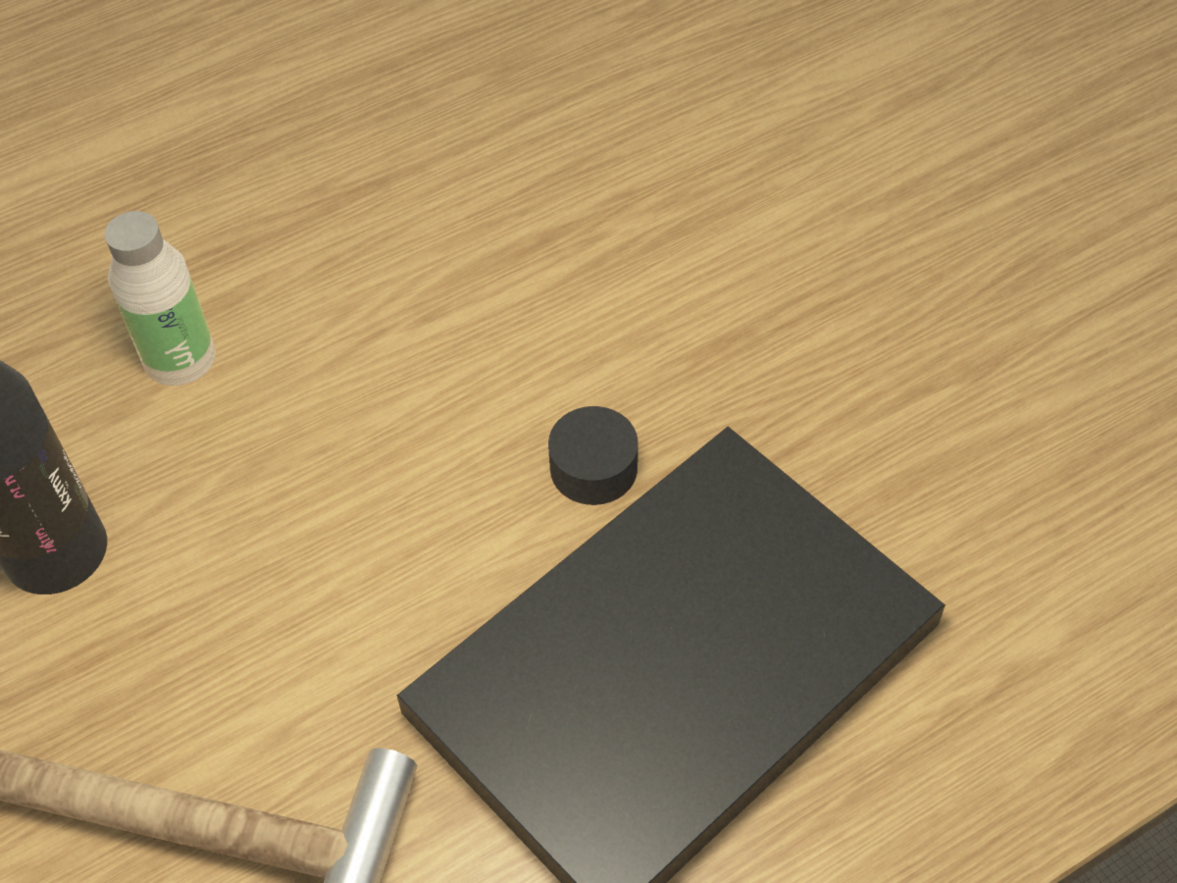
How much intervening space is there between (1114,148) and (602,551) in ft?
1.579

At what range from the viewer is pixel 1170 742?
0.830 meters

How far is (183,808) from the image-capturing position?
79.2cm

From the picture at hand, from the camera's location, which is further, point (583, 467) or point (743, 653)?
point (583, 467)

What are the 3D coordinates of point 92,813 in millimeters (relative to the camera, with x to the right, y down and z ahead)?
(-251, 189, 798)

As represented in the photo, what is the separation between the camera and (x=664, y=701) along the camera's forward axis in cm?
82.1

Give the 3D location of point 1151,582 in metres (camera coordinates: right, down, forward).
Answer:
(0.316, 0.079, 0.884)

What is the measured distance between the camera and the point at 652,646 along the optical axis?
0.840 metres

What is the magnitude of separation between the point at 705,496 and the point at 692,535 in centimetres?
2.6

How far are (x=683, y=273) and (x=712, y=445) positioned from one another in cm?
15.5

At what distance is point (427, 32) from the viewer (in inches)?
45.39

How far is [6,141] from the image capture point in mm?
1098

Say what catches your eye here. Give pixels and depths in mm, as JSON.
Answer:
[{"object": "box", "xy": [669, 667], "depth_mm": 832}, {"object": "cap", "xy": [593, 455], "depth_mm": 907}]

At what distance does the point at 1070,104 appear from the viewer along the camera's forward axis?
1.099 meters

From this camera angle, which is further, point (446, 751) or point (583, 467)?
point (583, 467)

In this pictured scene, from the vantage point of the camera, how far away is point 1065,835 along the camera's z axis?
80.2cm

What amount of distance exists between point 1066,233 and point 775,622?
1.200 feet

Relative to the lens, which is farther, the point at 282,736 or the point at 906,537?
the point at 906,537
